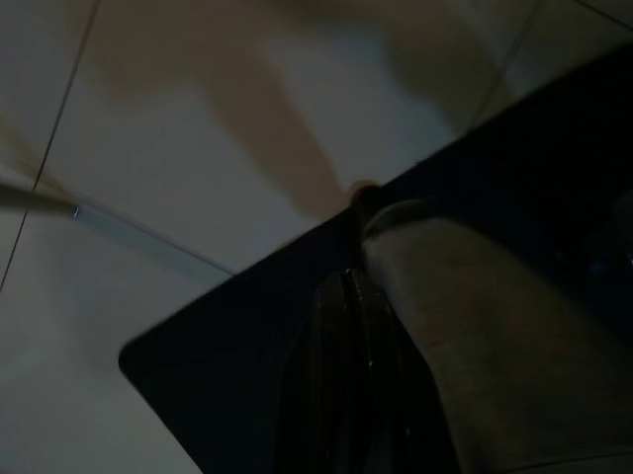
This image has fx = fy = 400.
Q: Need depth of point <283, 212> from the camera. Report lengths in millimetres. Leave out the unit.
A: 610
Q: From where this photo was taken, how far away is point <186, 459> (millimetres)? Leave out the unit.
A: 678
Q: Tell me if point <274, 87> is beyond 1000 mm from the camera.
A: No
Q: Checking: how far is point <322, 299> from my camera right now (millimetres)? Leave out the unit.
A: 88
Q: Please estimate how far point <142, 391> lies from point <422, 118>. Report lengths in millimetres. Leave out the unit.
A: 616
Q: What's the camera depth reading for point <422, 118> (millimetres)? Leave out the unit.
A: 578
Q: is point <239, 215> further away than 800 mm from cam
A: No
Q: does the camera sit more than 1000 mm from point <142, 391>
A: No
